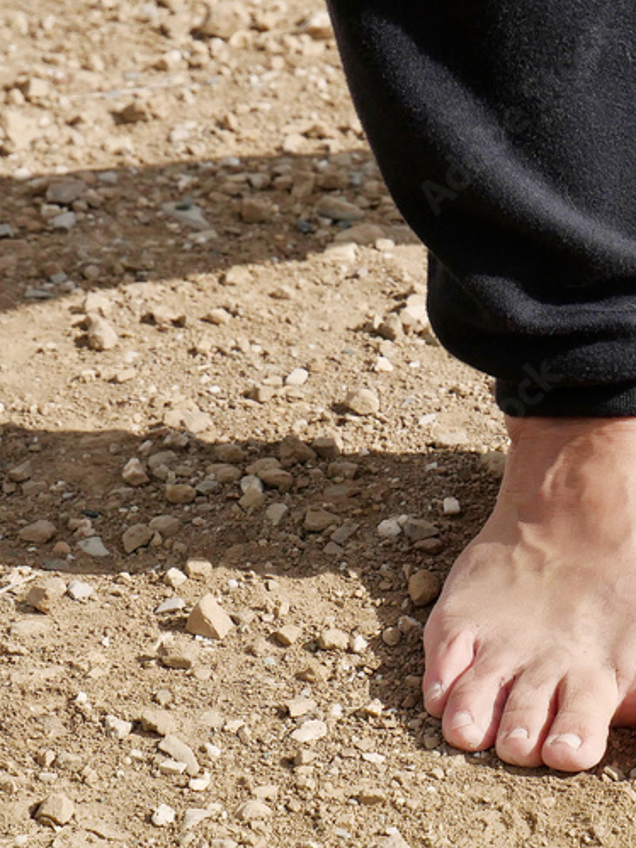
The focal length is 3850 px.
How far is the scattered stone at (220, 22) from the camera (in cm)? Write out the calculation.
Endpoints: (198, 26), (249, 26)
Physical size ≈ 2.3 cm
Size in pixels = 249 − 198 = 51 px
Depth = focal length × physical size / size in pixels = 3850 × 2.3 / 51 = 173.6 cm
